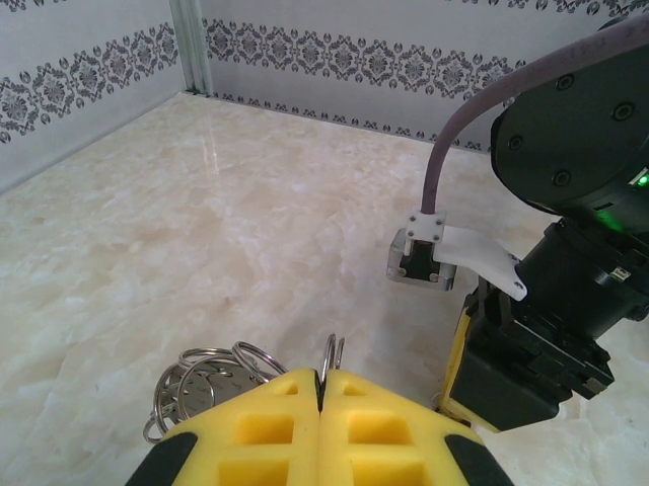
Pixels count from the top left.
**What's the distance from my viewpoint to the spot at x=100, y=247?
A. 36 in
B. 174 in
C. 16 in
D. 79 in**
C.

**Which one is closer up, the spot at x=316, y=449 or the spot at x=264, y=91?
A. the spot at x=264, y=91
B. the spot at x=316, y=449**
B.

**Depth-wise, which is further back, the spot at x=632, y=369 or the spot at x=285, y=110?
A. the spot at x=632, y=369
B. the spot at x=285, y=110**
B.

